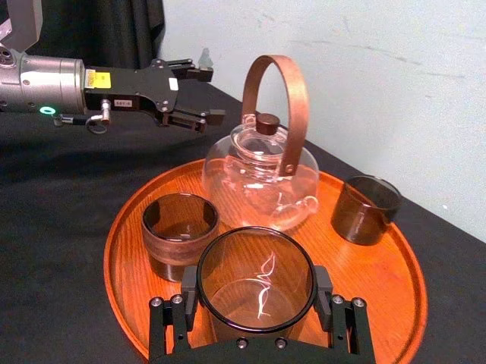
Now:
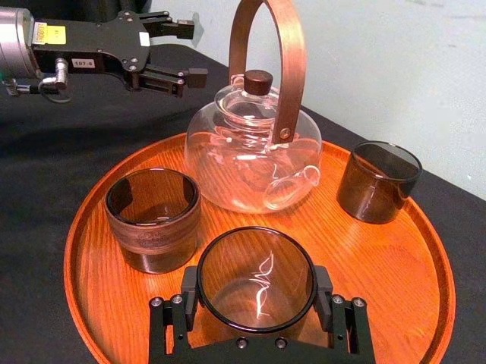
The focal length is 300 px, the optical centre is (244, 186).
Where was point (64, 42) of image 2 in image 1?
[109, 86]
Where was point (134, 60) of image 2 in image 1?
[166, 102]
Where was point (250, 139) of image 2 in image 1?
[259, 171]
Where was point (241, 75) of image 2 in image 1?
[252, 115]
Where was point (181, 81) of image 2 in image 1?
[204, 120]
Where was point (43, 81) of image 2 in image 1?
[91, 118]
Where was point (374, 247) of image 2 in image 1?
[362, 265]
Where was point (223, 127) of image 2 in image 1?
[236, 159]
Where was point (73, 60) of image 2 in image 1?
[115, 100]
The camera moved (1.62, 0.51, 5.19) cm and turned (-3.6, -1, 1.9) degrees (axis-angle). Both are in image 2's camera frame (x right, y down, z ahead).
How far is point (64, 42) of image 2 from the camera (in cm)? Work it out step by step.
Match in image 1: (109, 86)
Lens distortion: small
Corrected for the turn = (109, 86) rotated by (3.6, 1, -1.9) degrees = (109, 70)
Parallax in x = 109 - 64 = 45 px
Pixels from centre = 109 - 244 = -135 px
Depth = (focal length * move right - pixels from centre * move ahead) / parallax = (300 * 1.62 - (-135) * 5.19) / 45 = (486 - (-700.65)) / 45 = 1186.65 / 45 = 26.4 cm
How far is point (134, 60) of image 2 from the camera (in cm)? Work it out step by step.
Match in image 1: (166, 102)
Lens distortion: small
Corrected for the turn = (166, 102) rotated by (3.6, 1, -1.9) degrees = (167, 84)
Parallax in x = 167 - 134 = 33 px
Pixels from centre = 167 - 244 = -77 px
Depth = (focal length * move right - pixels from centre * move ahead) / parallax = (300 * 1.62 - (-77) * 5.19) / 33 = (486 - (-399.63)) / 33 = 885.63 / 33 = 26.8 cm
